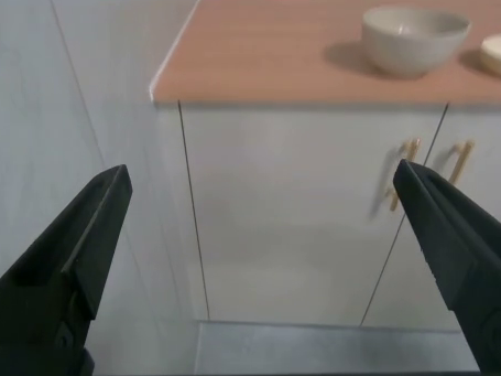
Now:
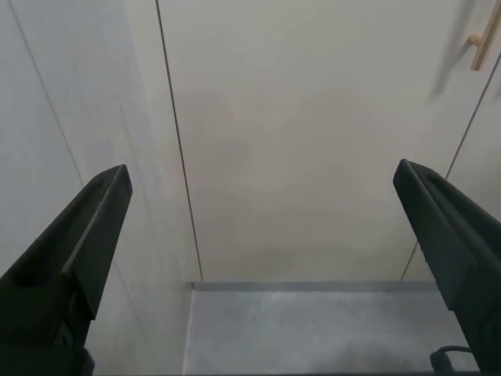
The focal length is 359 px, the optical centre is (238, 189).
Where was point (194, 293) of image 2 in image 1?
[202, 326]
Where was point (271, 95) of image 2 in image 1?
[259, 217]
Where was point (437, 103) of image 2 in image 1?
[373, 223]
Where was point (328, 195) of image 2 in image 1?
[302, 272]
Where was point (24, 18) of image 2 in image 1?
[131, 250]
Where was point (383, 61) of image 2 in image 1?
[333, 201]
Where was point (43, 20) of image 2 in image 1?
[136, 242]
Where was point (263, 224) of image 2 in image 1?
[256, 288]
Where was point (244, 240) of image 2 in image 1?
[242, 297]
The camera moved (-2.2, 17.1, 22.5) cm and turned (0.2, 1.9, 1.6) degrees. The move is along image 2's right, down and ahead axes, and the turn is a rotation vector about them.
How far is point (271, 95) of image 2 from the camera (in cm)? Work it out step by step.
Match in image 1: (259, 217)
Lens distortion: small
Without the rotation = (259, 217) rotated by (-0.2, -1.9, -1.6) degrees = (248, 218)
Disparity in y = 218 − 95 = 123 px
Pixels from centre = 218 − 189 = 29 px
Depth = (focal length × move down − pixels from centre × move ahead) / disparity = (359 × 17.1 − 29 × 22.5) / 123 = (6138.9 − 652.5) / 123 = 5486.4 / 123 = 44.6 cm
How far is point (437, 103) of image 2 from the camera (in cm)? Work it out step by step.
Match in image 1: (373, 223)
Lens distortion: small
Without the rotation = (373, 223) rotated by (-0.2, -1.9, -1.6) degrees = (361, 220)
Disparity in y = 220 − 103 = 117 px
Pixels from centre = 220 − 189 = 31 px
Depth = (focal length × move down − pixels from centre × move ahead) / disparity = (359 × 17.1 − 31 × 22.5) / 117 = (6138.9 − 697.5) / 117 = 5441.4 / 117 = 46.5 cm
